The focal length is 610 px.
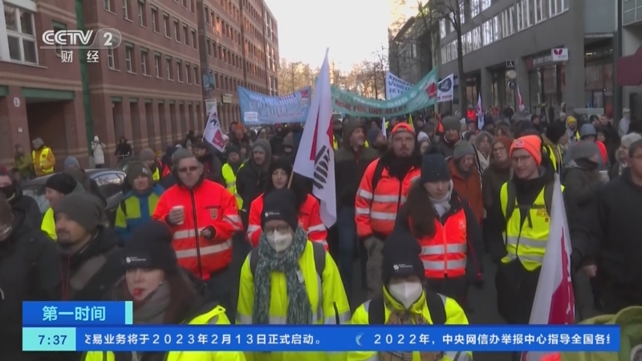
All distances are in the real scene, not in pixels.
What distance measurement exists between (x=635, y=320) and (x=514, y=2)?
3817 centimetres

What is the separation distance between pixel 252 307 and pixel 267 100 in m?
13.4

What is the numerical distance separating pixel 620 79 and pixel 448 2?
25.8 meters

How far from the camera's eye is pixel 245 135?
1412cm

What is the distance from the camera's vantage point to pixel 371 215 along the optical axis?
5.68 meters

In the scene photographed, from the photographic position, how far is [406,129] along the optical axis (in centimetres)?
581

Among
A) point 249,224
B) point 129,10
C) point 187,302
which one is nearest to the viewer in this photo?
point 187,302

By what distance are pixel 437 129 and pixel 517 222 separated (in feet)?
28.9

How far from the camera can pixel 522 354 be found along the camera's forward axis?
2.95 meters

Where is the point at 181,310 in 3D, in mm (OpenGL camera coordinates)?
(-584, -543, -2561)

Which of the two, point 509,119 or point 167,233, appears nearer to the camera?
point 167,233

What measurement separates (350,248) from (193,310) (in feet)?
14.2

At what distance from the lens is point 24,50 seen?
883 inches

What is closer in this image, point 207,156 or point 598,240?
point 598,240

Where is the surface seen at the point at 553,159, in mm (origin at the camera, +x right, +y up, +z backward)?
(2528, 231, -6645)

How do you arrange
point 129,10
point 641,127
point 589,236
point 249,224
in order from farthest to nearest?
point 129,10, point 641,127, point 249,224, point 589,236

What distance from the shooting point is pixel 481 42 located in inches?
1795

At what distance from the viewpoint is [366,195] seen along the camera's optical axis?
5672 millimetres

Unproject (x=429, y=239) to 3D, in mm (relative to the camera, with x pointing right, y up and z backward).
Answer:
(771, -418, -4332)

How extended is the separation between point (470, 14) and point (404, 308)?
4454 cm

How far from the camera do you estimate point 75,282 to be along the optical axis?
11.1ft

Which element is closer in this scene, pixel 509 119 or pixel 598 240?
pixel 598 240

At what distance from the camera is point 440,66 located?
60938mm
